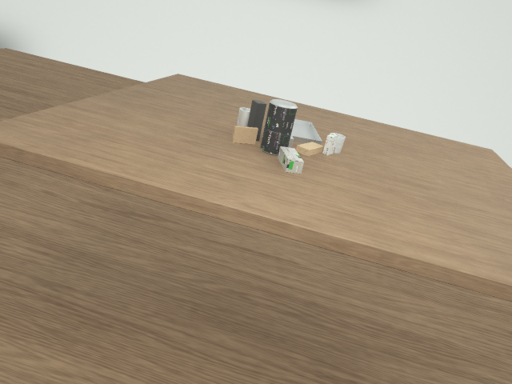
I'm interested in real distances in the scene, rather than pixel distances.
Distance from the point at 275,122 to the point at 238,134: 10.6 cm
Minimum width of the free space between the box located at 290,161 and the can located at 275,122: 0.9 cm
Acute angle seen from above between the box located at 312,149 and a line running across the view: 52 deg
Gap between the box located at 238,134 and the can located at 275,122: 2.1 cm
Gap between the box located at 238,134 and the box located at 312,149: 10.3 cm
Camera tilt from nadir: 68 deg
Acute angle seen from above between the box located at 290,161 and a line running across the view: 81 deg
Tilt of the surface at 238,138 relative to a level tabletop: 90 deg
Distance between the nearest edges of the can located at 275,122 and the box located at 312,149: 3.6 cm
